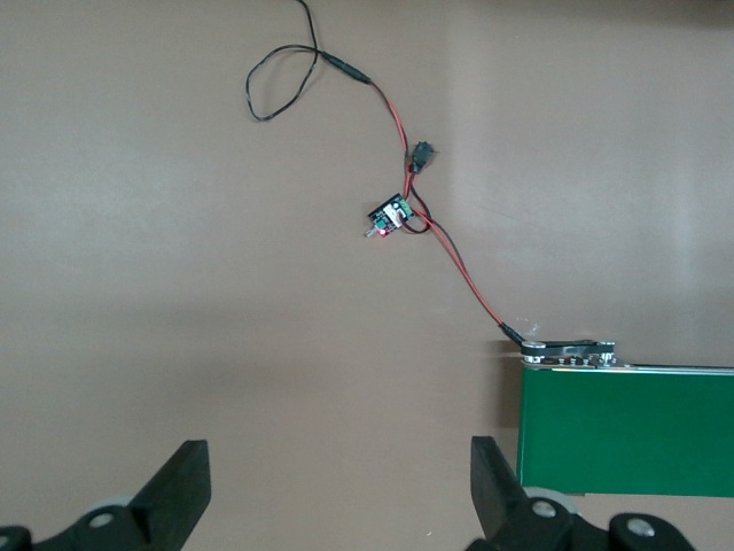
Aligning the claw with the small circuit board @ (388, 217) in the gripper's own frame takes 0.031 m to the right and 0.106 m up.
